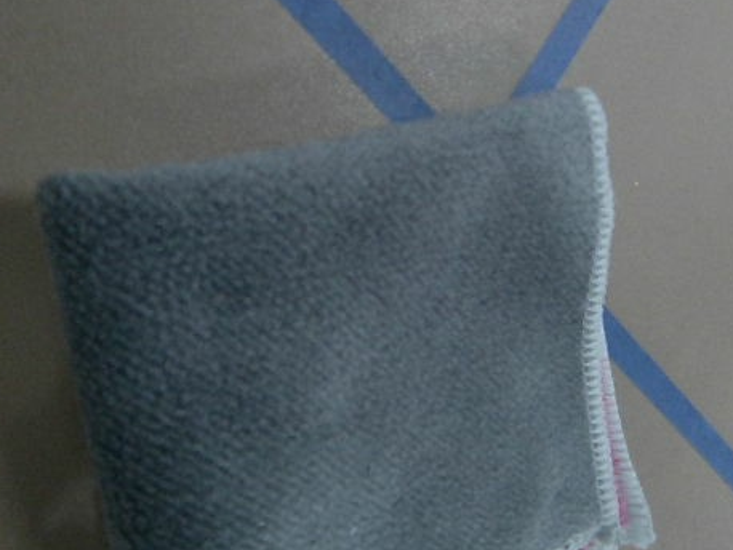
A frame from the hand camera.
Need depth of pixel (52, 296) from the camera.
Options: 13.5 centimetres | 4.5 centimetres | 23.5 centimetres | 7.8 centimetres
13.5 centimetres
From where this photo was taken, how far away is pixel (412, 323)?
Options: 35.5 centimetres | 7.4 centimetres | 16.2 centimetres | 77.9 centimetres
16.2 centimetres
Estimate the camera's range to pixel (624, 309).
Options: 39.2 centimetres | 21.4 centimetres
21.4 centimetres
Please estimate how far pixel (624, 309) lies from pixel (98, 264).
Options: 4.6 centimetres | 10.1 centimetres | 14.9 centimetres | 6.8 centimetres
14.9 centimetres
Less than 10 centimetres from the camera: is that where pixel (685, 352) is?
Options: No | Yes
No
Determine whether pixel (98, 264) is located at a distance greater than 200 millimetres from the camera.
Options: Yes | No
No
